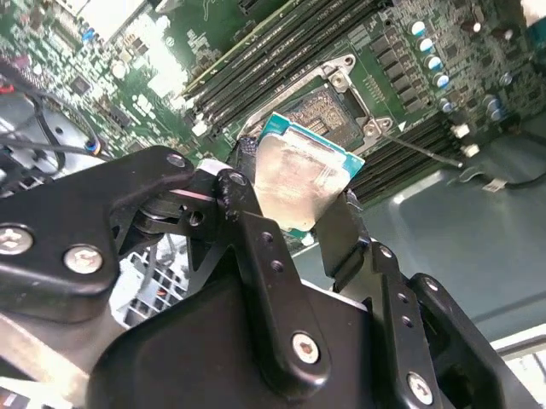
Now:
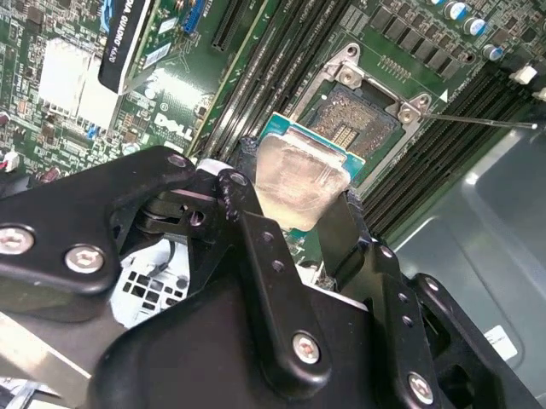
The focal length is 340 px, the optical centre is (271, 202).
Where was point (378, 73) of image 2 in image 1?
[361, 87]
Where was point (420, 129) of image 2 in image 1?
[375, 146]
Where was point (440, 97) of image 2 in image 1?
[398, 125]
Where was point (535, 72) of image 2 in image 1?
[468, 131]
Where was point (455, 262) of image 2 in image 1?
hidden
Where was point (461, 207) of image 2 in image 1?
[385, 218]
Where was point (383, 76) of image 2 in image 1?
[364, 91]
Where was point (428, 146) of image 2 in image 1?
[377, 161]
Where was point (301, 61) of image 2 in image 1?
[306, 52]
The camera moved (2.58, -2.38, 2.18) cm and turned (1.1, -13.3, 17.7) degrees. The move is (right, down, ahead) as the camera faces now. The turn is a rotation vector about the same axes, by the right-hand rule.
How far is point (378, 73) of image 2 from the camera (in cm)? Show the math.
Match in image 1: (361, 87)
Lens distortion: small
Without the rotation = (361, 87) rotated by (-1.1, 13.3, -17.7) degrees = (407, 49)
Shift in x = 407 − 378 = 29 px
Pixels from centre = 407 − 271 = 136 px
Depth = (focal length × move right − pixels from centre × move ahead) / shift = (340 × 2.58 − 136 × 2.18) / 29 = (877.2 − 296.48) / 29 = 580.72 / 29 = 20.0 cm
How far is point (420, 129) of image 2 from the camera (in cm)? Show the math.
Match in image 1: (375, 146)
Lens distortion: small
Without the rotation = (375, 146) rotated by (-1.1, 13.3, -17.7) degrees = (443, 103)
Shift in y = 103 − 129 = -26 px
Pixels from centre = 103 − 202 = -99 px
Depth = (focal length × move down − pixels from centre × move ahead) / shift = (340 × (-2.38) − (-99) × 2.18) / (-26) = (-809.2 − (-215.82)) / (-26) = -593.38 / (-26) = 22.8 cm
